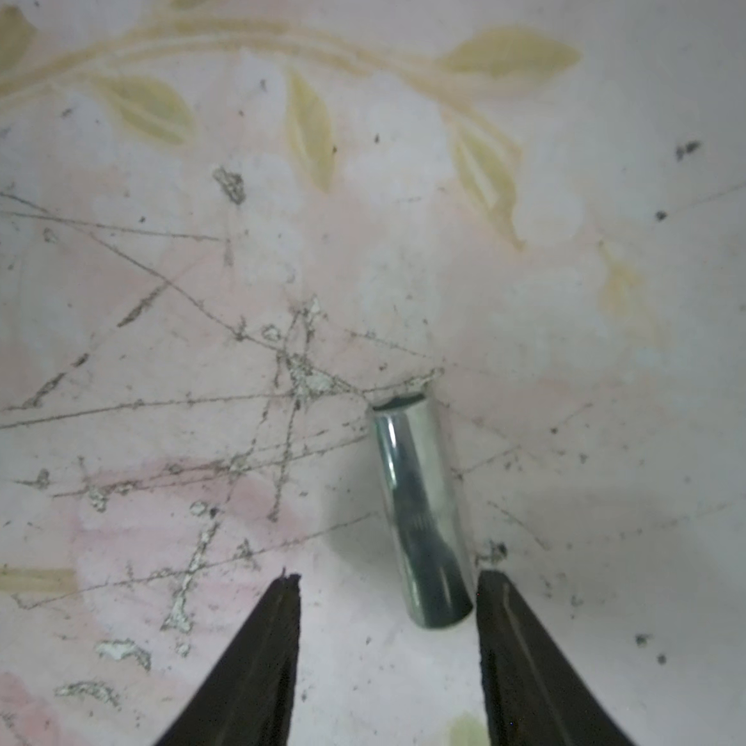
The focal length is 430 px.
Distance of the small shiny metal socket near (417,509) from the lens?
~10.1 centimeters

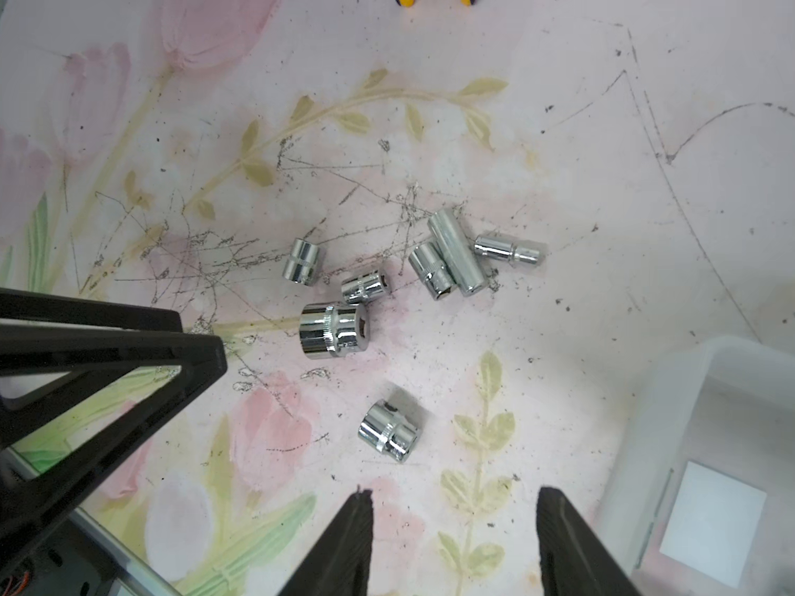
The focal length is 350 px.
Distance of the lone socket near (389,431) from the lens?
~19.5 centimeters

